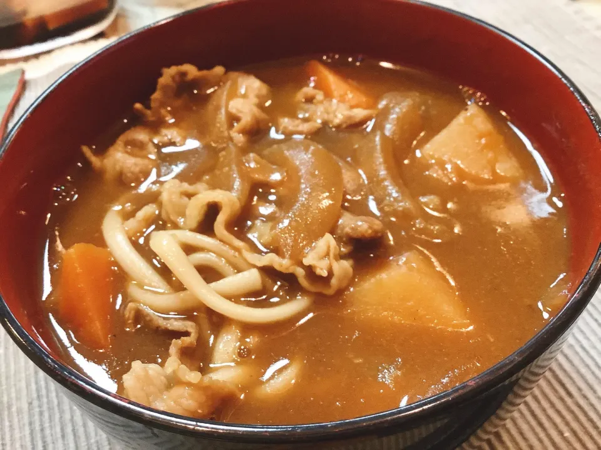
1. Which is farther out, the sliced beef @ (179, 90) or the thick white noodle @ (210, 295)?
sliced beef
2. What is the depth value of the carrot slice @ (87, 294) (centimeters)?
24.3
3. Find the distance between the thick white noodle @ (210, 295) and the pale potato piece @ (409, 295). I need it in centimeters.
5.7
